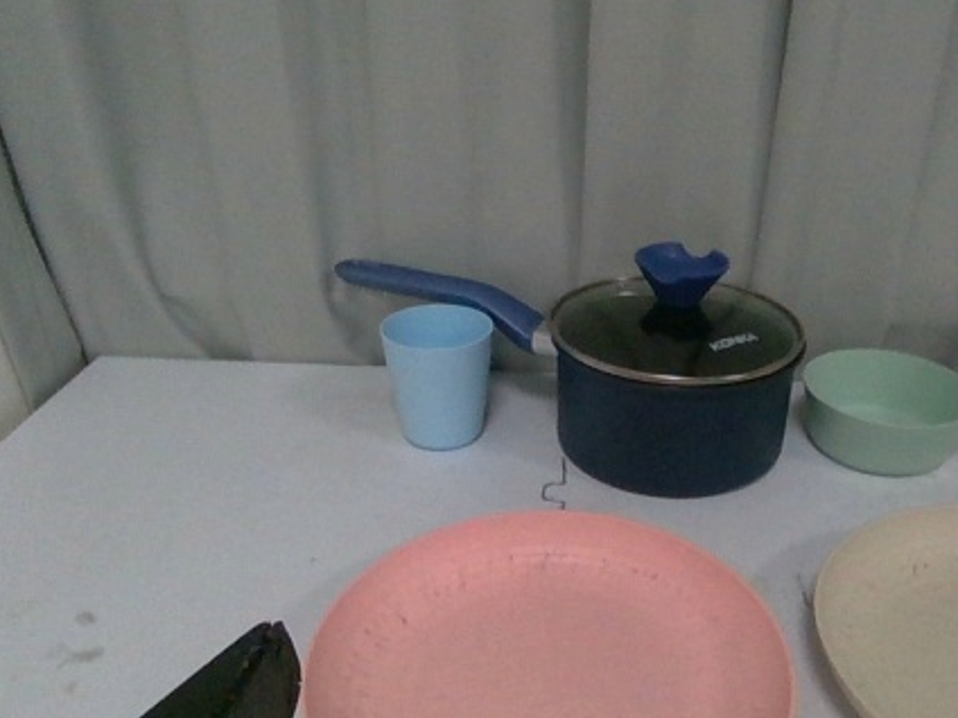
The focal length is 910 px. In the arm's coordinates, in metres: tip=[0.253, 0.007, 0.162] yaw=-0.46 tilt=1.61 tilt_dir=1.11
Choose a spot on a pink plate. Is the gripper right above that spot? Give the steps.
Pink plate: at (550, 689)
Spot straight below the gripper: below the image
Offset right in the image ≈ -0.004 m
Offset up in the image ≈ 0.253 m
Image right, in the arm's axes = (cos(yaw), sin(yaw)) = (cos(-0.46), sin(-0.46)) = (0.896, -0.444)
Image up, in the arm's axes = (-sin(yaw), cos(yaw)) = (0.444, 0.896)
Move = offset right * image right + offset up * image up = -0.004 * (0.896, -0.444) + 0.253 * (0.444, 0.896) = (0.109, 0.228) m
New position = tip + move = (0.253, 0.007) + (0.109, 0.228) = (0.362, 0.235) m
Length of the move = sqrt(0.109^2 + 0.228^2) = 0.253 m
Lined up (within 0.02 m)? 0.253 >= 0.02, so no
